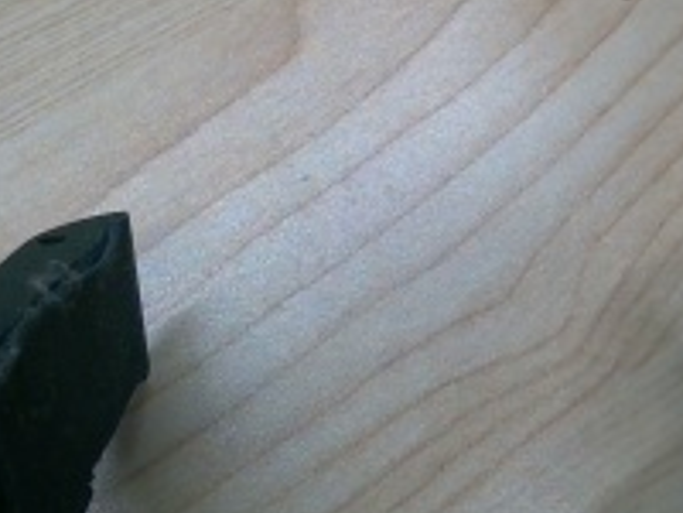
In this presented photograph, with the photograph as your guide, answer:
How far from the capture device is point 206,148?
0.375ft

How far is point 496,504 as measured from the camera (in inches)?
3.55

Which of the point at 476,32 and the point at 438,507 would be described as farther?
the point at 476,32

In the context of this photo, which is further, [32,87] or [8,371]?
[32,87]

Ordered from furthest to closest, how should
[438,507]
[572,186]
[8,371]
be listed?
1. [572,186]
2. [438,507]
3. [8,371]

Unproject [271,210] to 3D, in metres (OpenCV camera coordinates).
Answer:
(-0.010, -0.007, 0.109)

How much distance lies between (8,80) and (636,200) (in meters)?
0.10

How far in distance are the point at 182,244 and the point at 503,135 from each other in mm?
51

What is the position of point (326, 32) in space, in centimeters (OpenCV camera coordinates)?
(-0.2, -3.7, 12.4)

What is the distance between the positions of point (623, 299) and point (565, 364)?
0.043 ft

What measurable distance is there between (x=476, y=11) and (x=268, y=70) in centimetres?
3.7

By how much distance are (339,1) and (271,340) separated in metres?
0.06

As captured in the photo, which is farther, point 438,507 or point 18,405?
point 438,507

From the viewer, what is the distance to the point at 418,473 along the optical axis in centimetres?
9.2

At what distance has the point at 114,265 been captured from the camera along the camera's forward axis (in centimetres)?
8.2

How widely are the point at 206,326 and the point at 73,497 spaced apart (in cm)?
3.3

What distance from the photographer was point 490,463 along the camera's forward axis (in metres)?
0.09

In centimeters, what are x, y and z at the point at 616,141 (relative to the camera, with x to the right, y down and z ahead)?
(4.3, -1.8, 11.3)

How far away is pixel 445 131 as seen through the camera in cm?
11.5

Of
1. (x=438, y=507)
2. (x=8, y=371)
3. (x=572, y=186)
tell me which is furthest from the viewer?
(x=572, y=186)

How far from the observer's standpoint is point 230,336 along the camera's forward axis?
101 mm

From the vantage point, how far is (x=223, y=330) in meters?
0.10

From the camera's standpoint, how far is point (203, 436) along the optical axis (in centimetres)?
9.5
